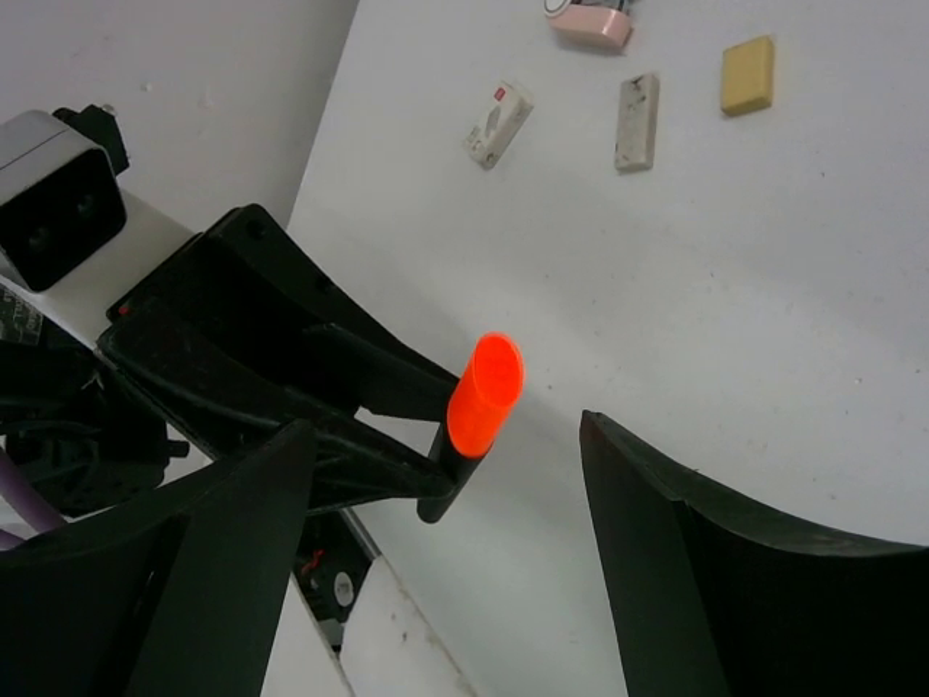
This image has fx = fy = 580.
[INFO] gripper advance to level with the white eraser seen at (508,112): 31 cm
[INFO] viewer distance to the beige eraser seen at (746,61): 29 cm
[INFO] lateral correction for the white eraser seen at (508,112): right
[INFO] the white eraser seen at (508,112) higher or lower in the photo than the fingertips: higher
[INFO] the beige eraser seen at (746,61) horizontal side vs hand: right
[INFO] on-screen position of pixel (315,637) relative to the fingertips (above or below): below
